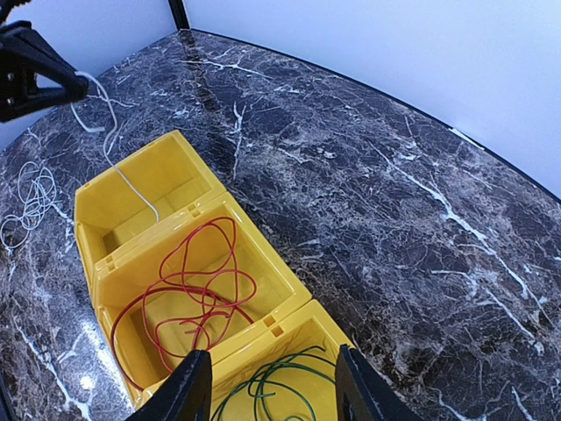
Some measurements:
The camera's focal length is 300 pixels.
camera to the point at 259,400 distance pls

It's 0.226 meters away.

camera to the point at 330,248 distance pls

It's 0.306 meters away.

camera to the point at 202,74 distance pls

It's 0.542 meters away.

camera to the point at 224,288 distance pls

It's 0.289 meters away.

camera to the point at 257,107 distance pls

It's 0.455 meters away.

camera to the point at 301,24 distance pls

It's 0.500 meters away.

